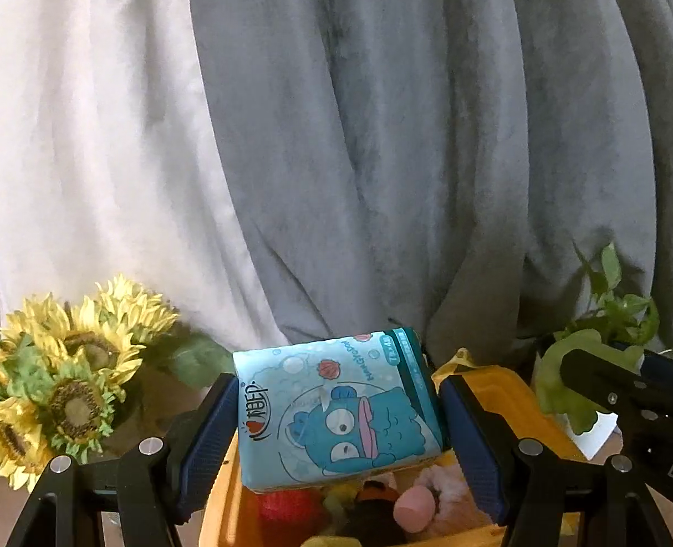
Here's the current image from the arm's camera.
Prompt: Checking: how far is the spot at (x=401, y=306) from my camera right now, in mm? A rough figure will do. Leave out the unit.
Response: 404

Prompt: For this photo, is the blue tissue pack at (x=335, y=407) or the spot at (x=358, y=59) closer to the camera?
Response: blue tissue pack at (x=335, y=407)

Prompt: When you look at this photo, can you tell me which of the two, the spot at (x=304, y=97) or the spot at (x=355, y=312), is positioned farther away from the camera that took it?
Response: spot at (x=355, y=312)

